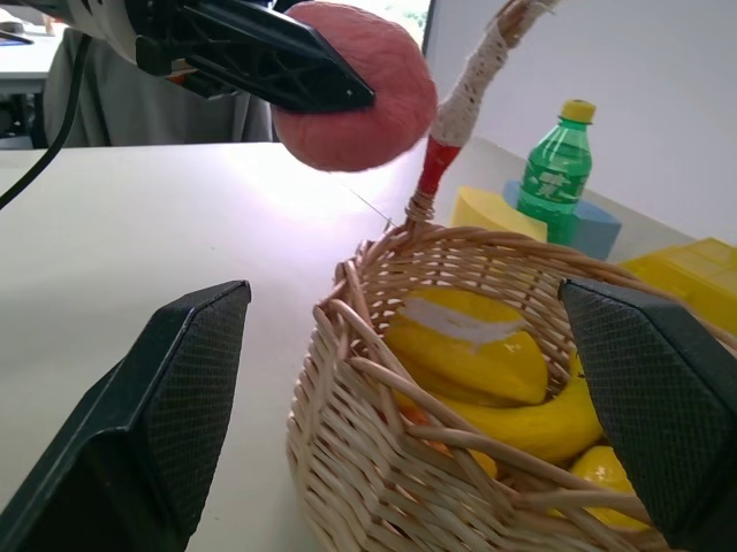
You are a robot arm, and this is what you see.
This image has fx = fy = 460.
<question>Say which is nearer to the lens: the spot at pixel x=464, y=354 or the spot at pixel x=386, y=514.</question>
<answer>The spot at pixel x=386, y=514</answer>
<question>Say which is nearer to the lens: the spot at pixel x=455, y=92 or the spot at pixel x=565, y=398.</question>
<answer>The spot at pixel x=455, y=92</answer>
<question>Say which is nearer to the lens: the spot at pixel x=480, y=76 or the spot at pixel x=477, y=438.</question>
<answer>The spot at pixel x=477, y=438</answer>
<question>Estimate the real-world distance between the spot at pixel x=565, y=398 and the spot at pixel x=455, y=92.</question>
<answer>Approx. 17.1 centimeters</answer>
<question>The spot at pixel x=464, y=354 from the spot at pixel x=477, y=438, distance?</question>
<answer>Approx. 11.7 centimeters</answer>
<question>How far away does the spot at pixel x=457, y=397 sit from the point where this was shot?</question>
<answer>Approx. 23.3 centimeters</answer>
<question>Now find how far the spot at pixel x=457, y=397 is from the spot at pixel x=480, y=76.</question>
<answer>Approx. 15.3 centimeters</answer>
